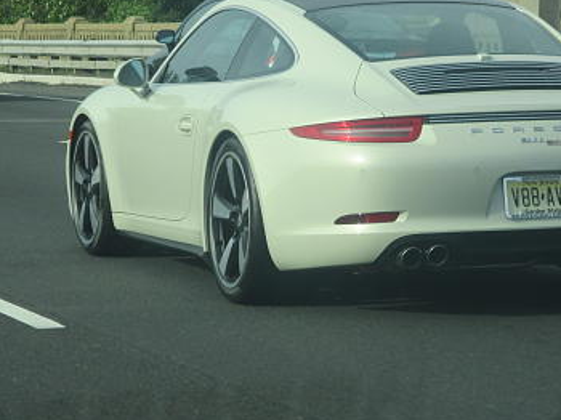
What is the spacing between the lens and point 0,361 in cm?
718

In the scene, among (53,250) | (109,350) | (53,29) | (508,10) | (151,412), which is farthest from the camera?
(53,29)

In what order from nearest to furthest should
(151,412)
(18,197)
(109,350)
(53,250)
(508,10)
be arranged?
(151,412) → (109,350) → (508,10) → (53,250) → (18,197)

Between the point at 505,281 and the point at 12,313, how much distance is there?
2.45 m

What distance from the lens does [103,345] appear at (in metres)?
7.52

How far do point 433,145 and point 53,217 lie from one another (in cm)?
519

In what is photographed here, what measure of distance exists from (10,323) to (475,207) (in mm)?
2024

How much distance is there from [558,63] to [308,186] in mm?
1334

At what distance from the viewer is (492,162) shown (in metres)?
7.75

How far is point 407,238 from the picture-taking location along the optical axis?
7.72 metres

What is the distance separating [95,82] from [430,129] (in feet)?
92.4

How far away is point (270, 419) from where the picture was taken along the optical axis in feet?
19.9

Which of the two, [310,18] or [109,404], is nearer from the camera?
[109,404]

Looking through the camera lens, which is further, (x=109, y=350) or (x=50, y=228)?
(x=50, y=228)

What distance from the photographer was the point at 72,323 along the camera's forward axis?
8.08 m

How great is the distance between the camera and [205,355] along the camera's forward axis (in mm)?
7252

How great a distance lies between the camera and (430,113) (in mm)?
7803

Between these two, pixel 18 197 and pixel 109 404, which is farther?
pixel 18 197

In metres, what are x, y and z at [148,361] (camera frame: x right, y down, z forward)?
(-0.49, 0.56, 7.14)

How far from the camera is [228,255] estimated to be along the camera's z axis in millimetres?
8494

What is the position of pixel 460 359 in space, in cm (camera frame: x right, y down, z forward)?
(67, 56, 711)

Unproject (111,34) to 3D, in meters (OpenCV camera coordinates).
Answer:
(-3.62, -3.76, 41.05)

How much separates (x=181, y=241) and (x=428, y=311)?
142 cm
